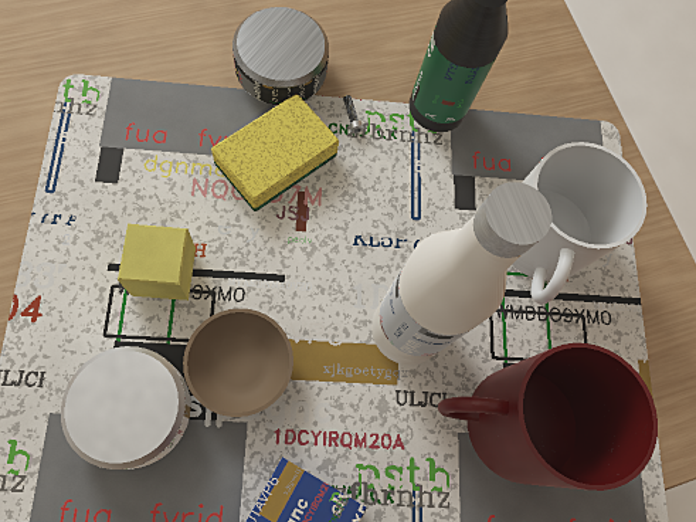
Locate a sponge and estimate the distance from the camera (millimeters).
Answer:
(275,152), 483 millimeters

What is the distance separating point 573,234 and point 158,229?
1.153 ft

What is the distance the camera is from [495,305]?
33.0 centimetres

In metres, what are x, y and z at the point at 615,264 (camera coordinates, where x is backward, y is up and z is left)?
(-0.512, -0.003, -0.236)

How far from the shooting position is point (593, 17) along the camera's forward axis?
1.49 m

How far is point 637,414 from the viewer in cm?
37.9

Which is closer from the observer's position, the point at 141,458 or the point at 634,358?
the point at 141,458

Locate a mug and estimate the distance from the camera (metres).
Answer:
[583, 210], 0.519 metres

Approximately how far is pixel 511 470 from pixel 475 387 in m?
0.07

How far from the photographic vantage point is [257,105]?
0.53 m

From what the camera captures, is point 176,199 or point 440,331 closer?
point 440,331

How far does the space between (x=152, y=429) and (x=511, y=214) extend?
28.3 centimetres

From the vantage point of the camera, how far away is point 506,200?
10.09 inches

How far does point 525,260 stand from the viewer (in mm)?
481

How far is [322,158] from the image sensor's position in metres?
0.50

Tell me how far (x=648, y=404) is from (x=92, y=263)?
0.42 m

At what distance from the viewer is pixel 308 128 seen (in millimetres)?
494

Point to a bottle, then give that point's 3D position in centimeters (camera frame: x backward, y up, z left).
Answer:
[458, 275], at (-30.1, -0.8, -5.8)

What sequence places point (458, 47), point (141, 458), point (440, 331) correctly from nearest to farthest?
point (440, 331), point (141, 458), point (458, 47)

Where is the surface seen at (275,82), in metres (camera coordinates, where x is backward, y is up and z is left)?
(-0.496, 0.152, 0.062)

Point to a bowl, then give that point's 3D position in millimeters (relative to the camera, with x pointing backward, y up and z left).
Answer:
[238,362], at (-443, -79, 85)
